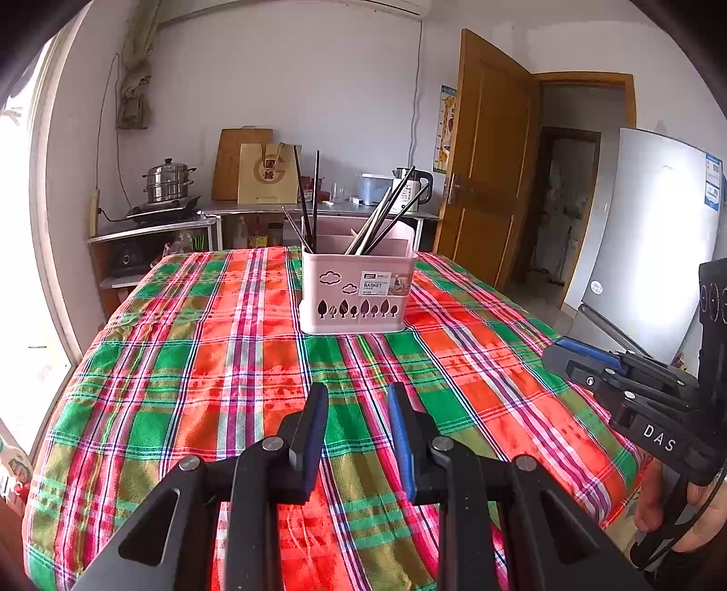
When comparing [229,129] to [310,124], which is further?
[310,124]

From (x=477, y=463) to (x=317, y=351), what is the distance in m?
0.28

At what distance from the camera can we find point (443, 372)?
32.3 centimetres

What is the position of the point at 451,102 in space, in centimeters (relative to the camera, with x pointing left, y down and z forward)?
(-64.1, -151.6, 145.6)

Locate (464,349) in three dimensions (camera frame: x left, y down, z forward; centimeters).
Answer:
(-14.4, 4.4, 36.6)

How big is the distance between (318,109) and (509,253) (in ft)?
5.33

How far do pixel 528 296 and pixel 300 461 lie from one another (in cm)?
316.0

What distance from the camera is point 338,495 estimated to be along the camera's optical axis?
181 millimetres

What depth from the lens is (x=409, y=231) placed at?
37.7 centimetres

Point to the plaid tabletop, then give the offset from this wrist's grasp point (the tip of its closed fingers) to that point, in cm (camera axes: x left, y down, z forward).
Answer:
(182, 364), offset (20.5, 1.9, 14.2)

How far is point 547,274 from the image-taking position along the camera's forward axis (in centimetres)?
324.7

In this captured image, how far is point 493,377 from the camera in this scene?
1.048ft

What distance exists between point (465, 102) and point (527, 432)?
62.28 inches

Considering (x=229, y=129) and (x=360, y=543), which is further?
(x=229, y=129)

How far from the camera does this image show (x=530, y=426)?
25.0 centimetres

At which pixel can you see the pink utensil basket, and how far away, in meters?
(358, 291), 0.354 meters

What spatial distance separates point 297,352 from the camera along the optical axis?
32.5cm

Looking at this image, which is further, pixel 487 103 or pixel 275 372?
pixel 487 103

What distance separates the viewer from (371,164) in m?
1.57
